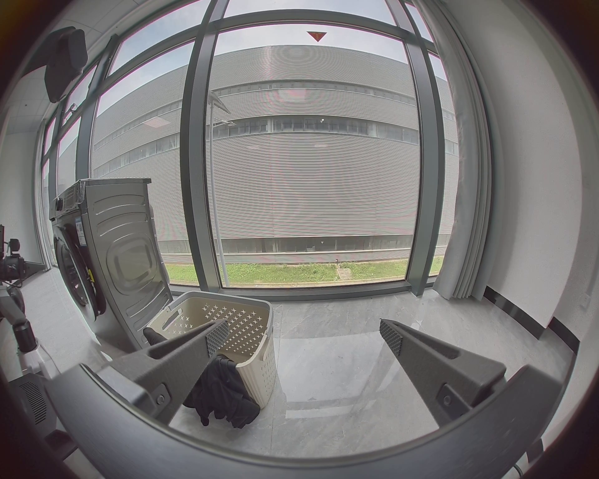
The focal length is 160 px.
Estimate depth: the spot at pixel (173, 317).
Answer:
Around 479 mm
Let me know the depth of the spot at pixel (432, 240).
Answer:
Around 888 mm
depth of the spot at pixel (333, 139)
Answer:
Around 856 mm
